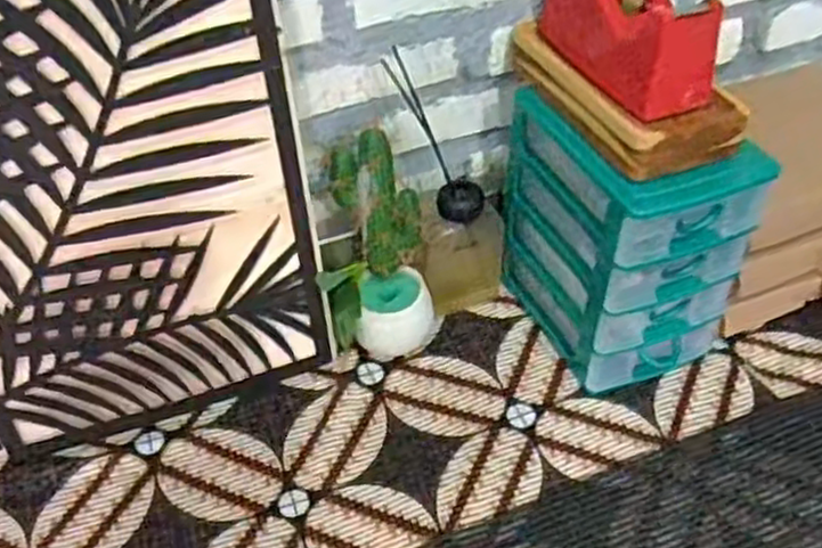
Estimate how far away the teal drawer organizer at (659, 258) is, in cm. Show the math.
Edges: (519, 89), (704, 354)
Real size: about 28.7 cm
Apparent size = sqrt((704 - 519)^2 + (354 - 89)^2) = 323 px
Focal length: about 830 px
Depth = focal length * real size / apparent size = 830 * 28.7 / 323 = 73.7 cm
